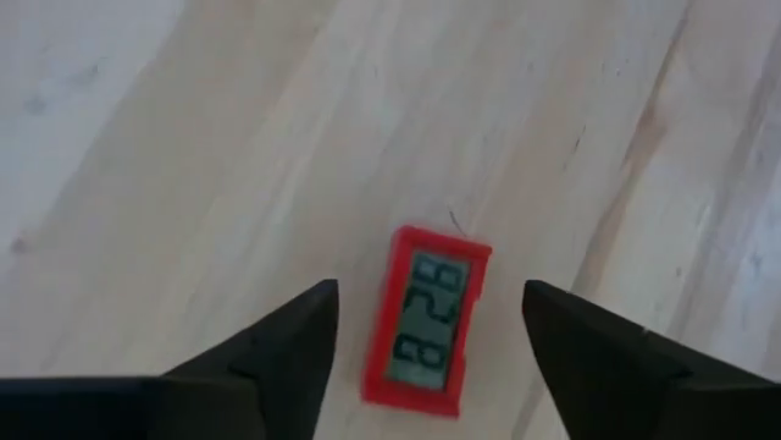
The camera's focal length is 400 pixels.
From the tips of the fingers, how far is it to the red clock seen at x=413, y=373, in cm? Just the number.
4.6
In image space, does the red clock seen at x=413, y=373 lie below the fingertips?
yes
